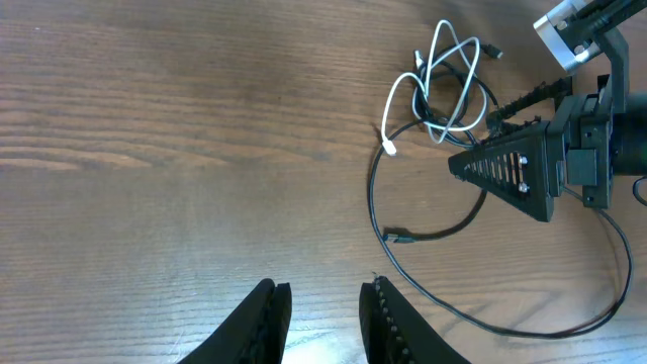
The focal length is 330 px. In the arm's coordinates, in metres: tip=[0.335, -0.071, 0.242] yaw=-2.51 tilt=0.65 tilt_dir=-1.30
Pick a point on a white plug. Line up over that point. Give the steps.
White plug: at (387, 145)
Going straight down, the gripper lands at: (261, 250)
Gap right in the picture ≈ 0.136 m
Gap up in the picture ≈ 0.117 m
Picture right, in the arm's axes = (cos(yaw), sin(yaw)) = (cos(-2.51), sin(-2.51)) = (-0.807, -0.590)
Picture up, in the arm's axes = (-sin(yaw), cos(yaw)) = (0.590, -0.807)
Move = gap right × picture right + gap up × picture up = 0.136 × (-0.807, -0.590) + 0.117 × (0.590, -0.807) = (-0.041, -0.175) m
New position = tip + move = (0.335, -0.071) + (-0.041, -0.175) = (0.294, -0.246) m
Length of the move = √((-0.041)² + (-0.175)²) = 0.180 m
Lined up already (within 0.02 m)? 0.180 ≥ 0.02, so no
